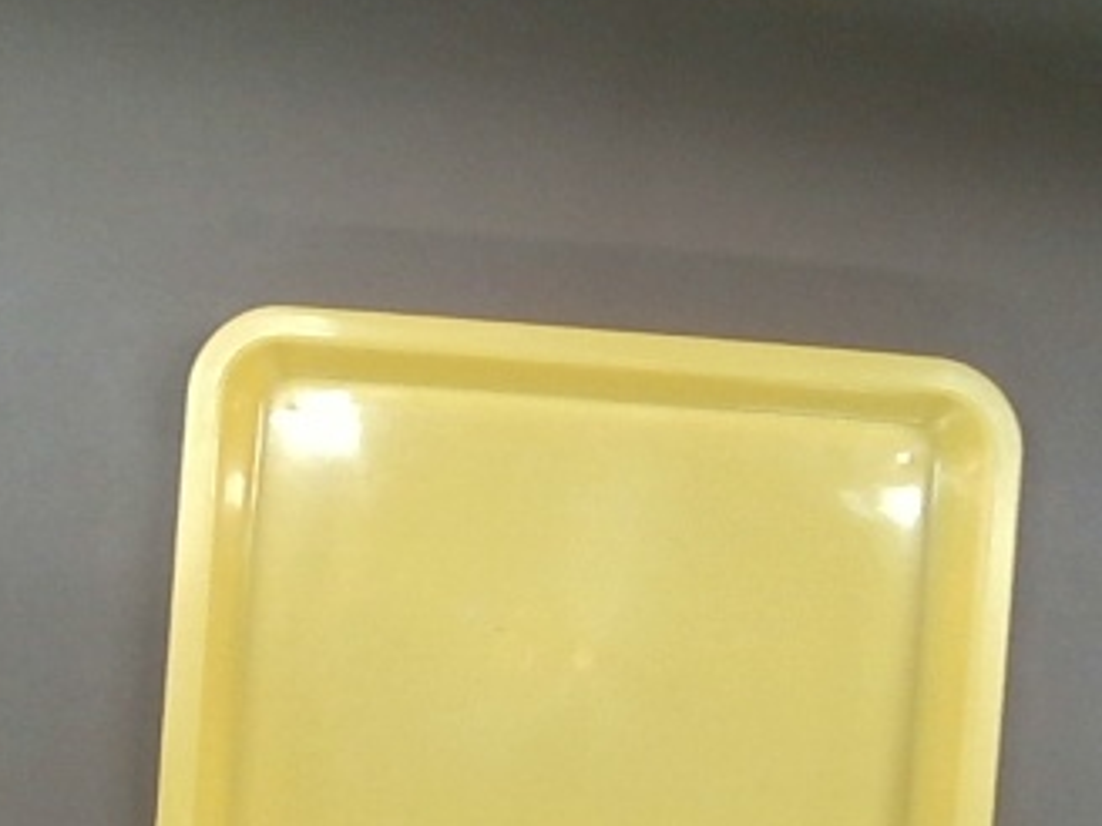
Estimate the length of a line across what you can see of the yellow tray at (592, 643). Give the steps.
True span ≈ 33.3 cm
Opposite edges: (173, 630), (1000, 694)
Span in pixels = √((1000 − 173)² + (694 − 630)²) = 829 px
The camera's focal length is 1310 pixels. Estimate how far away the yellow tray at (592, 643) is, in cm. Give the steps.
Depth = focal length × true span / span in pixels = 1310 × 33.3 / 829 = 52.6 cm
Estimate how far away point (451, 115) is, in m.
0.55
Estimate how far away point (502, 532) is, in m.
0.55
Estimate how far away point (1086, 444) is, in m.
0.55
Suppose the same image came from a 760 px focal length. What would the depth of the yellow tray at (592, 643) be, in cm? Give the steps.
Depth = focal length × true span / span in pixels = 760 × 33.3 / 829 = 30.5 cm
